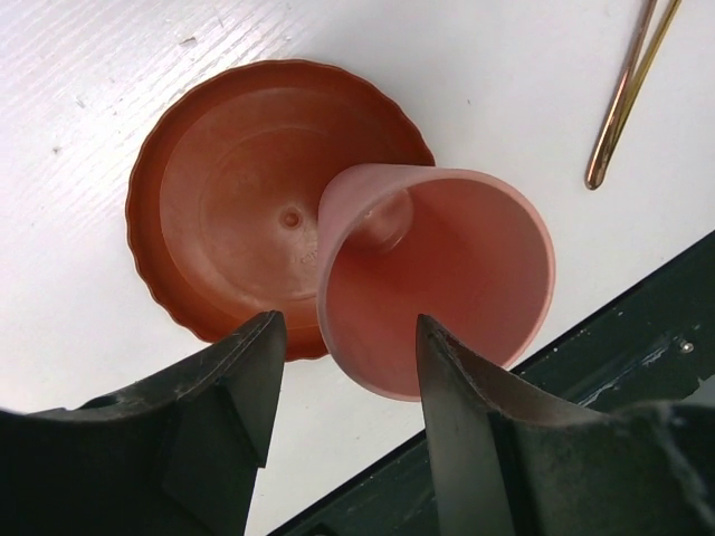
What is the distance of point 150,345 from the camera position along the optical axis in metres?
0.277

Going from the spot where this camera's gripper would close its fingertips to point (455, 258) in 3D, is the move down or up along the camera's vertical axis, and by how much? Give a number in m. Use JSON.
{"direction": "up", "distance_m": 0.023}

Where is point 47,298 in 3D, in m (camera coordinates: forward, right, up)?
(0.255, -0.185, -0.016)

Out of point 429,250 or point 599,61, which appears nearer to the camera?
point 429,250

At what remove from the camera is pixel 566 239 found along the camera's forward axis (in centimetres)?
30.3

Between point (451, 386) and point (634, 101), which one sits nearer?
point (451, 386)

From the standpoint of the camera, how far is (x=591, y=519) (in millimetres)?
40

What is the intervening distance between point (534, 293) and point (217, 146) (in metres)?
0.178

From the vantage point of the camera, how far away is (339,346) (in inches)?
6.04

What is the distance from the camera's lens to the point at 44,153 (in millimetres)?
226

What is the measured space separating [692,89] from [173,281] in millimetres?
347

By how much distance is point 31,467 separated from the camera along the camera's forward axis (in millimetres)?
42

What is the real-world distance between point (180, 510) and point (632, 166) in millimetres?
325

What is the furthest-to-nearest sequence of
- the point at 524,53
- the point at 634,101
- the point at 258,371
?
the point at 634,101
the point at 524,53
the point at 258,371

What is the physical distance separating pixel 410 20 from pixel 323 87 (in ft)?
0.196

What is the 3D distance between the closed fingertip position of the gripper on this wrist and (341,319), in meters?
0.032

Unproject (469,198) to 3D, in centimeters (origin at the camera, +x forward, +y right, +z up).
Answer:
(17.7, 4.4, 3.0)

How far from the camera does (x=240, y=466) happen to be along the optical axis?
0.098m

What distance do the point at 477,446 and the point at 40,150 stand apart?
26.0 cm

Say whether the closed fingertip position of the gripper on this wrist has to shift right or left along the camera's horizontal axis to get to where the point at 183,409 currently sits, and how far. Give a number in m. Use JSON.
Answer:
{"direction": "left", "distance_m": 0.024}

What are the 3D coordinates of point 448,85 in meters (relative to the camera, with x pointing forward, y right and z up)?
(0.250, 0.050, 0.107)

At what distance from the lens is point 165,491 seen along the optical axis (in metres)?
0.064

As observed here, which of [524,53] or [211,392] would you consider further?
[524,53]

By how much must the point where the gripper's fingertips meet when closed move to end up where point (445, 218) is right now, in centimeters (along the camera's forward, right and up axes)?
(7.7, 4.8, 4.4)

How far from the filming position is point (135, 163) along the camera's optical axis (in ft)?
0.741

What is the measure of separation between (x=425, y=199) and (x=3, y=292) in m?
0.248

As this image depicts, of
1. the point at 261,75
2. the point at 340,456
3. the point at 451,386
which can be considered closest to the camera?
the point at 451,386
